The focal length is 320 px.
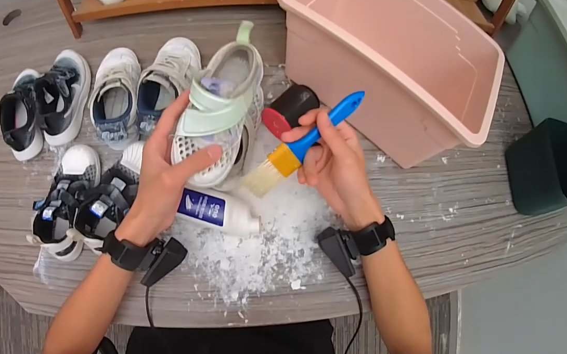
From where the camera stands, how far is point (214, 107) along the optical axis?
31.2cm

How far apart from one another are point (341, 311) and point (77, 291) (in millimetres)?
357

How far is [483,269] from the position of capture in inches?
19.52

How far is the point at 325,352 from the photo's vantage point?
2.081 feet

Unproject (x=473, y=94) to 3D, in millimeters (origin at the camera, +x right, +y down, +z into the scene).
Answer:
(310, -121, 431)

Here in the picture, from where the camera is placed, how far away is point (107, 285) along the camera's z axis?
32.1 centimetres

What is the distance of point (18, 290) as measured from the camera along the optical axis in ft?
1.132

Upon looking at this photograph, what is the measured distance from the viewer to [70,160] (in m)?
0.392

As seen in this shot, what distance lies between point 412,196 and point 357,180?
0.189 m

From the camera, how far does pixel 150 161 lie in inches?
12.73

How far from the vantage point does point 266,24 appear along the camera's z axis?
543 millimetres

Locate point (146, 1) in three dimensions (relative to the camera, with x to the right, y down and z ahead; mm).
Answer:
(-234, -323, 481)

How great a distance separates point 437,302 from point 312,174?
48.77 inches

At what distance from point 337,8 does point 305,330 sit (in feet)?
2.073

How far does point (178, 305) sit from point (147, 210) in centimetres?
16.6

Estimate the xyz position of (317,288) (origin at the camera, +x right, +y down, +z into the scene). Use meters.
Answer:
(0.053, 0.157, 0.436)

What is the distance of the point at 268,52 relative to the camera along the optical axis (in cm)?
53.9
